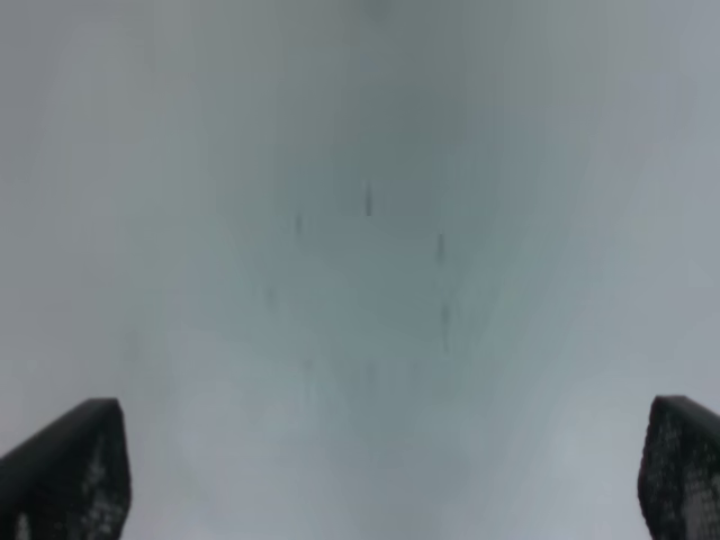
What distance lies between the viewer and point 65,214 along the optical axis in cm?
30.2

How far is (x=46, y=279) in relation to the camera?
12.13 inches

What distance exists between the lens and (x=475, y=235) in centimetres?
29.0

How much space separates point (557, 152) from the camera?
0.921ft

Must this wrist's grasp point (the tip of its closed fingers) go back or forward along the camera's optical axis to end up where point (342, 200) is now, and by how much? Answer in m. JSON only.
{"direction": "forward", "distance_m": 0.171}

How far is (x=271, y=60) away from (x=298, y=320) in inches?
4.39

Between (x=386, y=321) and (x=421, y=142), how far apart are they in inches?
3.10

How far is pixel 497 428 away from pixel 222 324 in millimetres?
132

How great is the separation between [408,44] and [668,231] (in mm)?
132

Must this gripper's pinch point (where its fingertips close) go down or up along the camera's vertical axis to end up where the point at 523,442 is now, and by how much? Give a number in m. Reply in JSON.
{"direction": "down", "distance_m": 0.045}

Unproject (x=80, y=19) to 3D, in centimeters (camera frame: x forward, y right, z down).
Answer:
(28.6, -11.6, -10.6)

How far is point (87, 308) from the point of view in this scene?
1.014ft

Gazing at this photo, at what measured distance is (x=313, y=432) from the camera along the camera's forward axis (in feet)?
1.024

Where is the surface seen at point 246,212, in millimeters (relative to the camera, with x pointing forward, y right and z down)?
(295, -48, -27)

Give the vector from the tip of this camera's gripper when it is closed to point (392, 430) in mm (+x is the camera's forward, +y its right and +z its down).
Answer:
(189, 11, 40)

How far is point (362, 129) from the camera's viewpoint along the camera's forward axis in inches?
11.21

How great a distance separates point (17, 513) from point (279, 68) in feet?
0.755

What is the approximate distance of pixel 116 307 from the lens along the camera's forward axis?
12.13 inches

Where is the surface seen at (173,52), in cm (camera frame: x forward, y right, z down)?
(28.5, -7.7, -9.3)

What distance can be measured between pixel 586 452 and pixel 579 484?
0.050 feet

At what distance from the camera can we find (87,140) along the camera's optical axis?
0.967ft

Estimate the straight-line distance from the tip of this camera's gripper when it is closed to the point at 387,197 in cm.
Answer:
18.1
